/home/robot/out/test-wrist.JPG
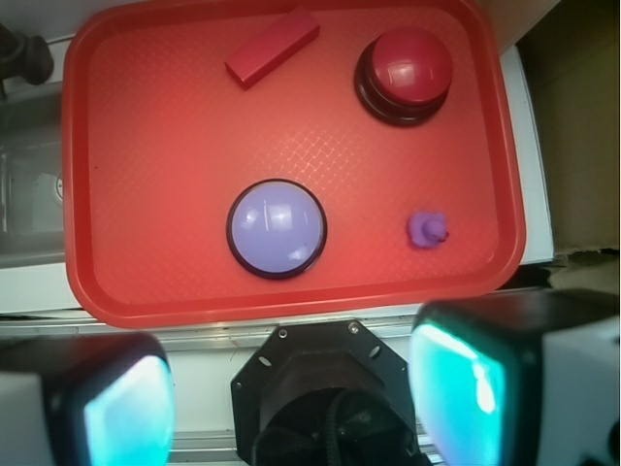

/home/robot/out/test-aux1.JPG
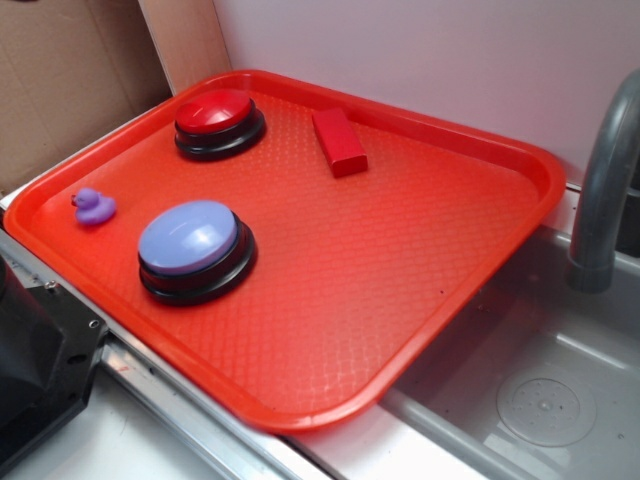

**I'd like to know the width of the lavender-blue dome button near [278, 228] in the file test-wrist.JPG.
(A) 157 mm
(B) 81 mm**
B

